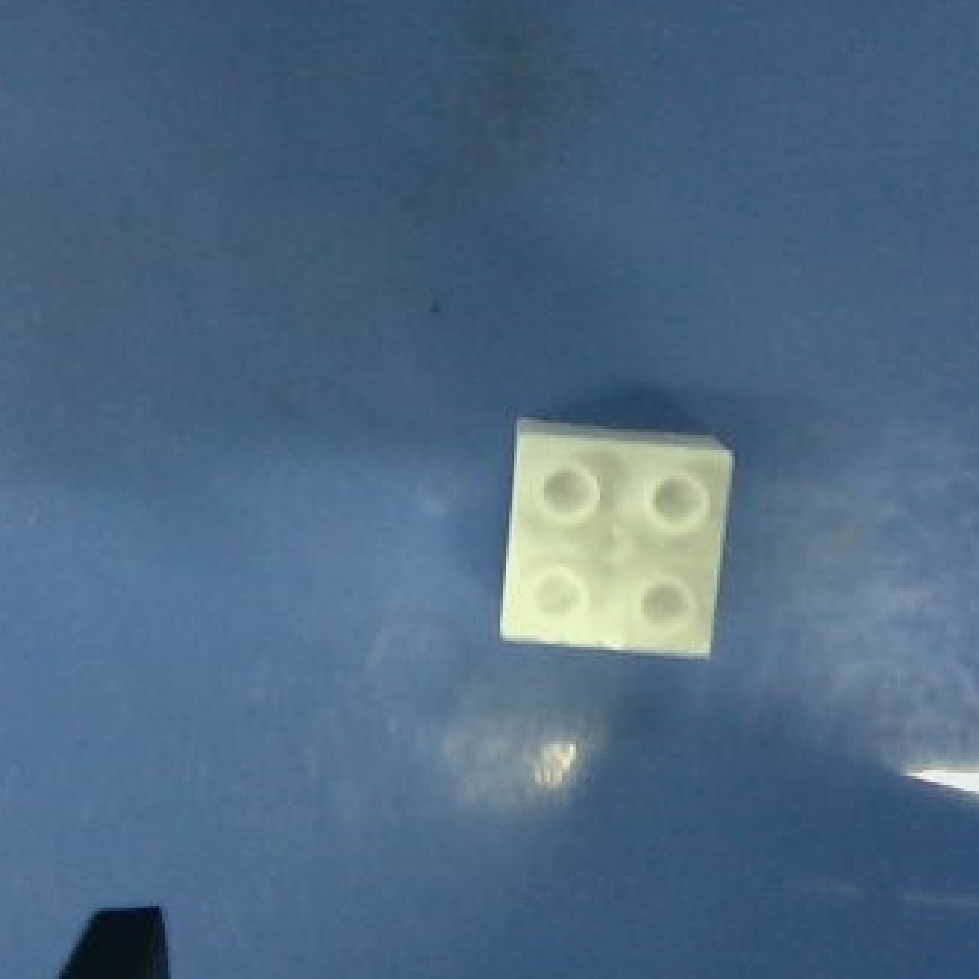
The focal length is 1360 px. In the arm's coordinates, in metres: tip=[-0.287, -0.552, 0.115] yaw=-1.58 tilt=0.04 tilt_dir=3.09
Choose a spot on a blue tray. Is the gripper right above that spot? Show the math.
Blue tray: pixel (101, 151)
Going straight down, the gripper lands at: (559, 719)
Error right in the picture ≈ -0.071 m
Error up in the picture ≈ 0.094 m
Picture right, in the arm's axes = (cos(yaw), sin(yaw)) = (cos(-1.58), sin(-1.58)) = (-0.009, -1.000)
Picture up, in the arm's axes = (-sin(yaw), cos(yaw)) = (1.000, -0.009)
Move = error right × picture right + error up × picture up = -0.071 × (-0.009, -1.000) + 0.094 × (1.000, -0.009) = (0.095, 0.070) m
Target = tip + move = (-0.287, -0.552) + (0.095, 0.070) = (-0.192, -0.482) m
Length of the move = √(0.095² + 0.070²) = 0.118 m
Lined up (within 0.02 m)? 0.118 ≥ 0.02, so no
